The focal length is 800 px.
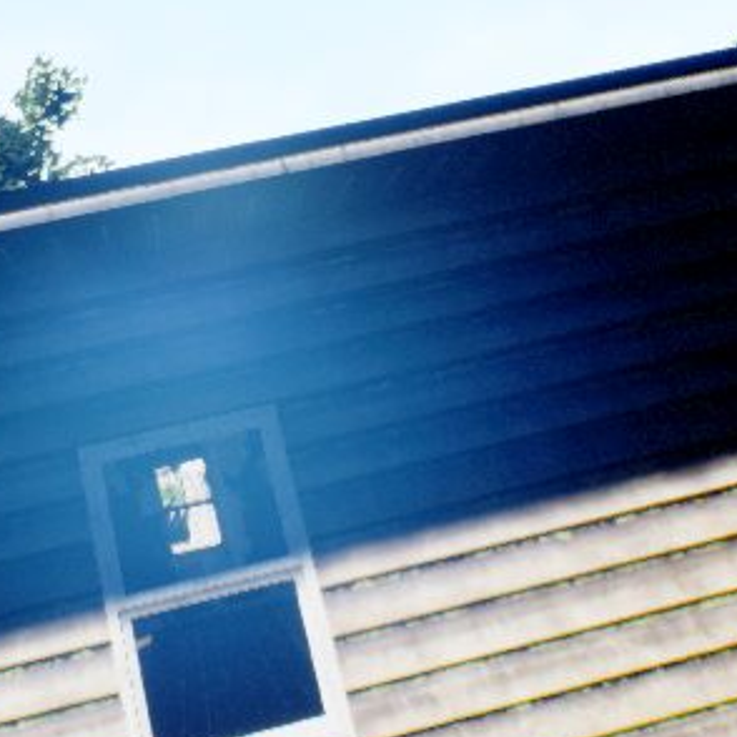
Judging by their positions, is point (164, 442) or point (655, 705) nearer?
point (164, 442)

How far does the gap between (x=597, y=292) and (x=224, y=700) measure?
20.4 ft

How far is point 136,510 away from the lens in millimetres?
13502

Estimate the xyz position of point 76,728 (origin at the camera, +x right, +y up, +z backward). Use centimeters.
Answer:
(-138, -167, -384)

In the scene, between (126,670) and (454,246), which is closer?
(126,670)

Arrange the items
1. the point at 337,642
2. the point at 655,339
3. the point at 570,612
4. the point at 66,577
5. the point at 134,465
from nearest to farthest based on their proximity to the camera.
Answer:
the point at 66,577, the point at 337,642, the point at 570,612, the point at 655,339, the point at 134,465

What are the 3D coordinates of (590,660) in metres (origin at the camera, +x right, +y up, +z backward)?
(1.02, -1.37, -4.45)

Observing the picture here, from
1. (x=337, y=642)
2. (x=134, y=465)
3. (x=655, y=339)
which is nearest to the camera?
(x=337, y=642)

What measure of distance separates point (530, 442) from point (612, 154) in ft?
5.64

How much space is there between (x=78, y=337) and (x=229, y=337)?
0.80 m

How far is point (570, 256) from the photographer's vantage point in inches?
186

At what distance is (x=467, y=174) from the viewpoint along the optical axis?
14.4ft

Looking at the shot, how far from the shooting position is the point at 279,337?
429 centimetres

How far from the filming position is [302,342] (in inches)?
170

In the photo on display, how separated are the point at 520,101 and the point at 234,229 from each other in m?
1.61

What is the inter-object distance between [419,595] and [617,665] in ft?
3.29

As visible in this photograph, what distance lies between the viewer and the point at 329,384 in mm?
4320

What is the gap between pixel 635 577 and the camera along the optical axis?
15.0 ft

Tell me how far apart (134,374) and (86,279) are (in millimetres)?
577

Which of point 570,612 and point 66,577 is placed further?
point 570,612

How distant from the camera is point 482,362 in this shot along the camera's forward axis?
4.53 metres

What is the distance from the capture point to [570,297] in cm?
469

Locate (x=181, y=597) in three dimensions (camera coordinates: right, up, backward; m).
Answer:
(-0.94, -1.12, -4.06)
